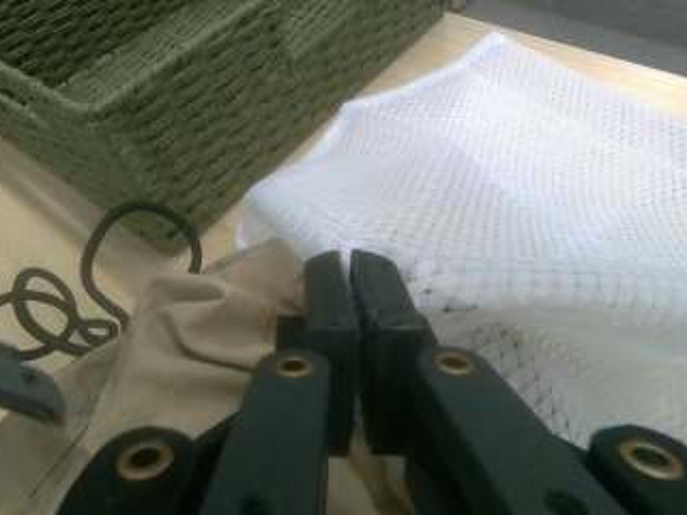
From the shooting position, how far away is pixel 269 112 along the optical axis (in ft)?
1.07

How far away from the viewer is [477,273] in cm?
15.4

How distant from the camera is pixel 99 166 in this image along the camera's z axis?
10.81 inches

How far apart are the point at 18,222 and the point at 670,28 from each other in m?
1.94

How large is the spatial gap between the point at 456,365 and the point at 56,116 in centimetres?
26.9

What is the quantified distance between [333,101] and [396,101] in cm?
5.2

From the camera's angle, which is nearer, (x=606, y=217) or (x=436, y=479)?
(x=436, y=479)

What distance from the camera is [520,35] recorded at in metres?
0.44

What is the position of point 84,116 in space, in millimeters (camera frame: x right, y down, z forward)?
(-130, -71, 223)

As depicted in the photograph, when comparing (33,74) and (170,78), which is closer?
(170,78)

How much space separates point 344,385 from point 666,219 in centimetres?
31.4

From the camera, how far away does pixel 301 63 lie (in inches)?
13.00

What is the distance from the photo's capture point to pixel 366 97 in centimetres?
39.7

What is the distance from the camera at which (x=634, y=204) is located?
0.32 metres

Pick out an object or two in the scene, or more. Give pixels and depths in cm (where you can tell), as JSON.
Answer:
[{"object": "mesh", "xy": [580, 194]}, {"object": "tan cloth", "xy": [194, 346], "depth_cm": 12.3}, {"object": "dark cable", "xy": [65, 301]}]

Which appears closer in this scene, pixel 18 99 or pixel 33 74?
pixel 18 99

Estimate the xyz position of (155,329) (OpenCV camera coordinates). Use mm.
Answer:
(-54, 21, 130)

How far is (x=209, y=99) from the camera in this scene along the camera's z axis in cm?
27.8
